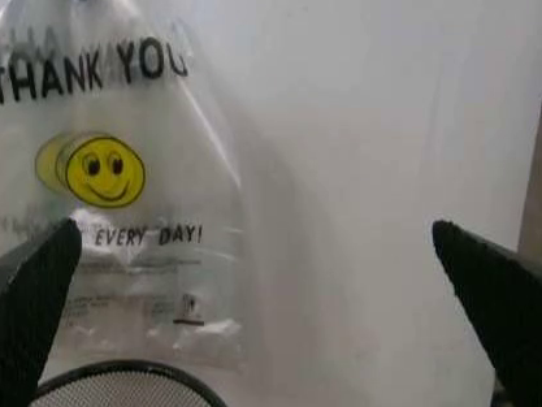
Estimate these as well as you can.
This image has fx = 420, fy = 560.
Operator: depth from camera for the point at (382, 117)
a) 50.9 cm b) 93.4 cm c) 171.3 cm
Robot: a) 50.9 cm
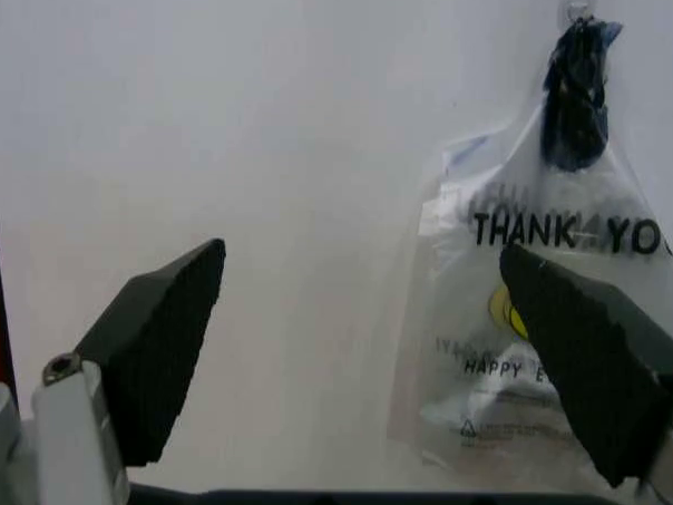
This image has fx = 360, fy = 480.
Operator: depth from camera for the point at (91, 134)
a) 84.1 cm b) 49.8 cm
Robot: b) 49.8 cm
